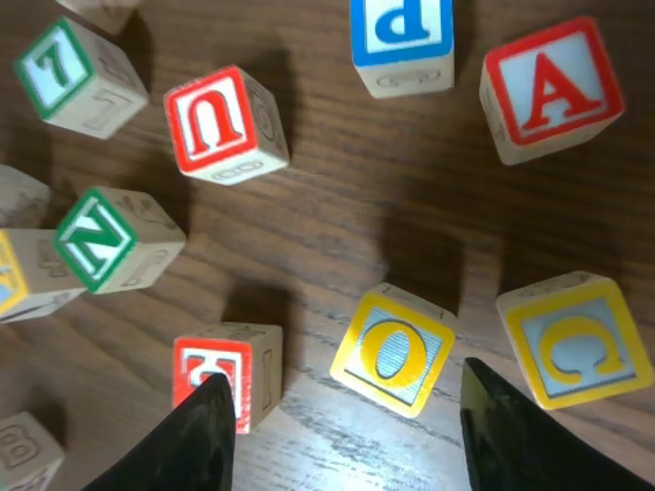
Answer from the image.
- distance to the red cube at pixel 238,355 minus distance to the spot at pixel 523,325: 24mm
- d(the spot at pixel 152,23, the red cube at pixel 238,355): 147mm
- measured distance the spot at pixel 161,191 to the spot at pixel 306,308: 80mm
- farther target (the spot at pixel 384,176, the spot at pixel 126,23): the spot at pixel 126,23
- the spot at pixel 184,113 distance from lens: 151mm
